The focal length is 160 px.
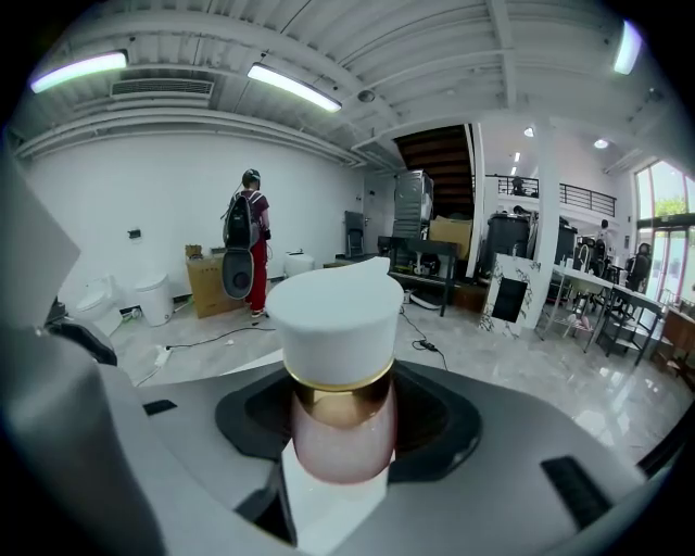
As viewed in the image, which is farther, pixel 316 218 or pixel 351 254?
pixel 351 254

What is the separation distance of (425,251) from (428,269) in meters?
0.588

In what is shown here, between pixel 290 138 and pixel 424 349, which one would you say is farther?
pixel 290 138

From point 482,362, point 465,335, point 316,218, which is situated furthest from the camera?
point 316,218

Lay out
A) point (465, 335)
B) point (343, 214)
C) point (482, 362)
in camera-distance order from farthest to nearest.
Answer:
point (343, 214) → point (465, 335) → point (482, 362)

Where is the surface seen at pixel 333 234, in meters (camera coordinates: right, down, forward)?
(-0.339, -1.016, 3.530)

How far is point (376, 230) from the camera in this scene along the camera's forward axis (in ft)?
15.088

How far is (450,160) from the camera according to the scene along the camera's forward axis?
2237mm

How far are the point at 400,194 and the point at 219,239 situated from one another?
9.439ft

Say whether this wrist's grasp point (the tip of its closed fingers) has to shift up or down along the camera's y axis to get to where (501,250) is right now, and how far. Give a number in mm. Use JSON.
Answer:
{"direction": "up", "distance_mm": 433}

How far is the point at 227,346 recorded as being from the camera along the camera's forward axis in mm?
1089

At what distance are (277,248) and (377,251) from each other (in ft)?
9.798

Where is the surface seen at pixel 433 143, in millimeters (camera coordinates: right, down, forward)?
(1450, -2338, 2146)

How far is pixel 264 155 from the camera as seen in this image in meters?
2.130

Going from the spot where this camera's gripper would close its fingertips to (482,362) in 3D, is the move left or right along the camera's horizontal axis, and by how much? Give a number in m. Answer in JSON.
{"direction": "right", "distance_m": 1.041}

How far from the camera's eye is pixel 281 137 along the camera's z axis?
82.48 inches

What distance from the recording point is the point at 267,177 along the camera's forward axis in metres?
2.278

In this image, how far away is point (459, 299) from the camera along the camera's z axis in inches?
75.06

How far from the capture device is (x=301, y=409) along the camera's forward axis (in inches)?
2.61

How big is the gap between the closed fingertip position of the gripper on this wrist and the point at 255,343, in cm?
139.5

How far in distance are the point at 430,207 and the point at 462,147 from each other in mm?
1226

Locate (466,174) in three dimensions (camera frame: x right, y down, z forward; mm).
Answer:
(2190, -1980, 2363)

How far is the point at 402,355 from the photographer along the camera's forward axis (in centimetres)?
114.2

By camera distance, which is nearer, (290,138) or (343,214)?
(290,138)

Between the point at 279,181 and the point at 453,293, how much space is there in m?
3.214

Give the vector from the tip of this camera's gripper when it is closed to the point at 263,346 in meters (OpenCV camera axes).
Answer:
(-0.673, 0.478, 1.053)

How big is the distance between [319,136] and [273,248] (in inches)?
91.21
